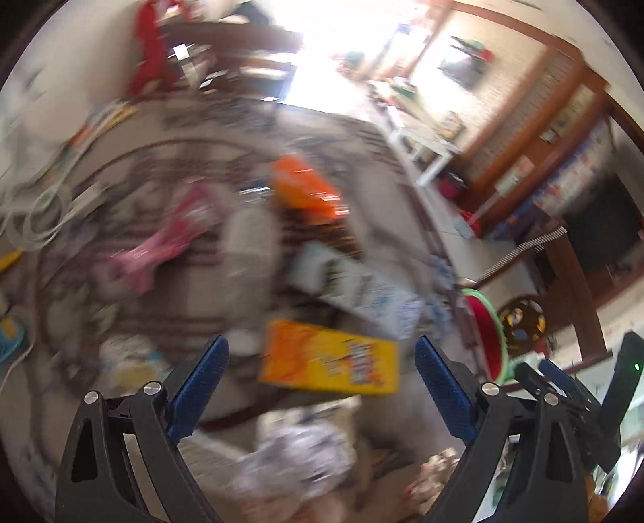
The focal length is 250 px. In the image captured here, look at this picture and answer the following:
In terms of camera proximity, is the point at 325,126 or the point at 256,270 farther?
the point at 325,126

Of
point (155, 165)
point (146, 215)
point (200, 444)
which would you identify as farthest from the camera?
point (155, 165)

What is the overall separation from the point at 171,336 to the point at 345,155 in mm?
445

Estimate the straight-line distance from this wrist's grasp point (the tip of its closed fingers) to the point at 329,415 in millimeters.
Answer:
106

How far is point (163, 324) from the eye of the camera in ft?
0.673

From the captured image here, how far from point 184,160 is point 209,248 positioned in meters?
0.177

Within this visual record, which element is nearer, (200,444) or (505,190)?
(200,444)

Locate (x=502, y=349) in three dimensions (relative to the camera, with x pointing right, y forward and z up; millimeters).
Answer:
(472, 496, -205)

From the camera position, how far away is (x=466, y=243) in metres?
1.942

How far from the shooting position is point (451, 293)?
376 millimetres

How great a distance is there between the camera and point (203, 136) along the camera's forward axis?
1.171ft

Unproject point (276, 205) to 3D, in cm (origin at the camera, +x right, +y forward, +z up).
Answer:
(-6.3, 33.2, 9.1)

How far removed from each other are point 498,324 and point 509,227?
221.2cm

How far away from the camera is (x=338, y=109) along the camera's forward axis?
2427mm

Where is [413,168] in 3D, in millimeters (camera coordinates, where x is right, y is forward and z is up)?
(931, 2260, 1047)

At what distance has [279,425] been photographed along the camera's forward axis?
16.3cm

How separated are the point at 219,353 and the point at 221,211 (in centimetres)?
24.1

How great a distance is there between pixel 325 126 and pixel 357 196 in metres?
0.240

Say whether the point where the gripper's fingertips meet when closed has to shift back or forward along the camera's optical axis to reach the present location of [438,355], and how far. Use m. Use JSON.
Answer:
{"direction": "back", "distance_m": 0.040}

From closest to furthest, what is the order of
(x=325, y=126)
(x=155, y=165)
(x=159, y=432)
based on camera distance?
(x=159, y=432)
(x=155, y=165)
(x=325, y=126)

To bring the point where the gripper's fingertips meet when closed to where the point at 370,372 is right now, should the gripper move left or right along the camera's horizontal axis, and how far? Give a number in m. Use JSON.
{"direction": "right", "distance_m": 0.047}

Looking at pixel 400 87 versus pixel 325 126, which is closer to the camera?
pixel 325 126

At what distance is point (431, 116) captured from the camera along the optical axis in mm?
2530

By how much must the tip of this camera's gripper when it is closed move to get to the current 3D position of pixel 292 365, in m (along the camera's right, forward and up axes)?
(-0.025, 0.069, -0.046)

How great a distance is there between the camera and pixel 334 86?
2951 mm

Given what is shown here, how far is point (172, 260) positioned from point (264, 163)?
22.1 cm

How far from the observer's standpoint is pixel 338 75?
3.459 m
